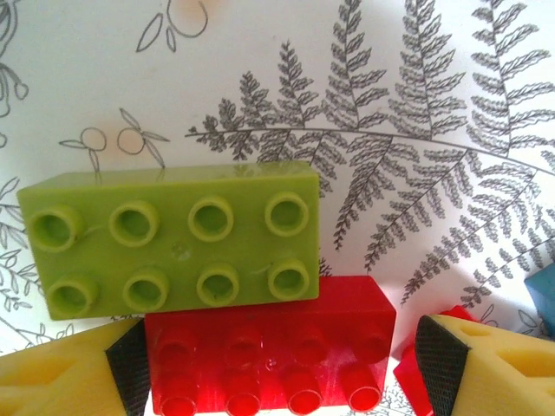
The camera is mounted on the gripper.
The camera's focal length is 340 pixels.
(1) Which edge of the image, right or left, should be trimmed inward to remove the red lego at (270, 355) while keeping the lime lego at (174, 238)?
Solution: right
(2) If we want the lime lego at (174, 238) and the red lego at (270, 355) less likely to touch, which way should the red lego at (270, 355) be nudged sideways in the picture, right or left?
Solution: right
